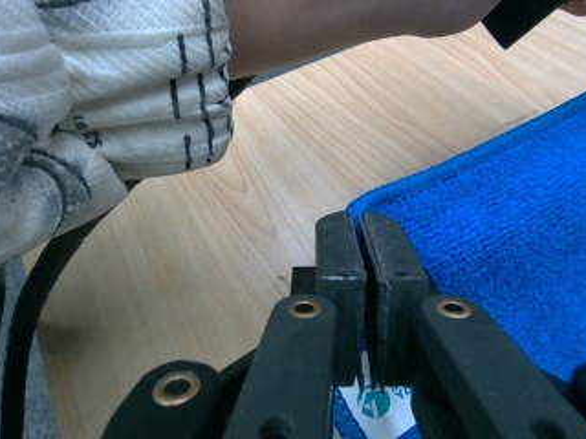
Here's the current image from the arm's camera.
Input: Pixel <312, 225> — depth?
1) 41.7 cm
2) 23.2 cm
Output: 2
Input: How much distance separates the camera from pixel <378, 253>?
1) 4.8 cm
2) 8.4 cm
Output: 2
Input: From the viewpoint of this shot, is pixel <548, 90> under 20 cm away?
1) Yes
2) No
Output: 2
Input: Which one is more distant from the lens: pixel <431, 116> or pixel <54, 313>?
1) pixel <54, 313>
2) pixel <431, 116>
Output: 2
